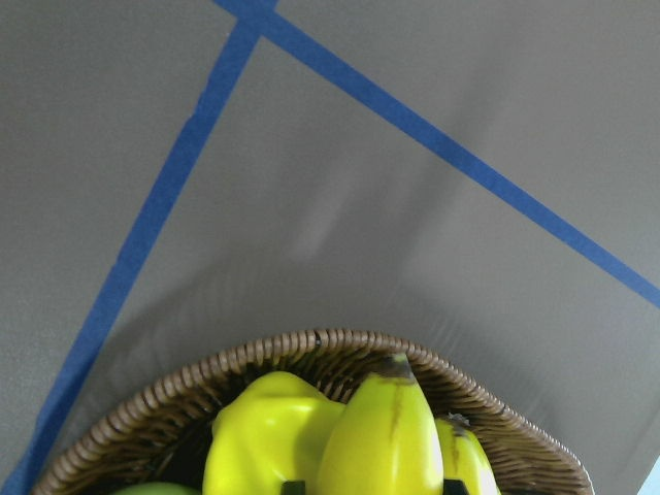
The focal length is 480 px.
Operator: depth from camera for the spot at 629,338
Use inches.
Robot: 12.2 inches
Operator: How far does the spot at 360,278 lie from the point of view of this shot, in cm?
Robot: 22.6 centimetres
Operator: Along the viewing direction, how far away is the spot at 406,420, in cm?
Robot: 13.7 centimetres
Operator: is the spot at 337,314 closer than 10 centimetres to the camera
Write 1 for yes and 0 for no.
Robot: 0
